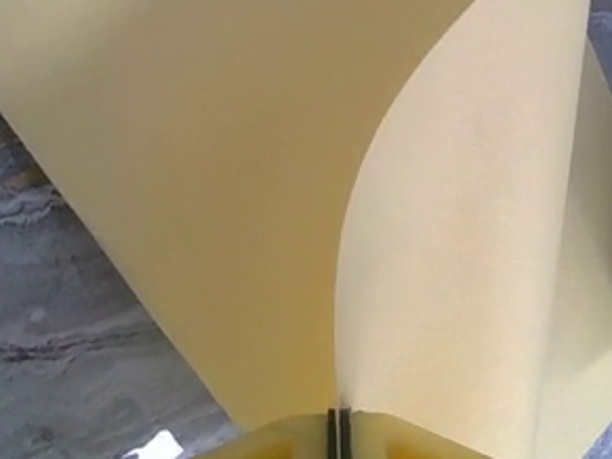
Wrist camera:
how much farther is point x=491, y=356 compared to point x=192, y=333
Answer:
2.3 cm, approximately.
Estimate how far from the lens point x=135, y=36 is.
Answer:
The camera is 10.3 cm from point x=135, y=36.
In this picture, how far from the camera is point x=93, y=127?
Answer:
The depth is 10.2 cm.
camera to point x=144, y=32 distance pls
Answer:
I'd estimate 10.3 cm.
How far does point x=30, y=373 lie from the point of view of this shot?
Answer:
Depth: 10.2 cm.
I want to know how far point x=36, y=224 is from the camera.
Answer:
Roughly 10.0 cm from the viewpoint.
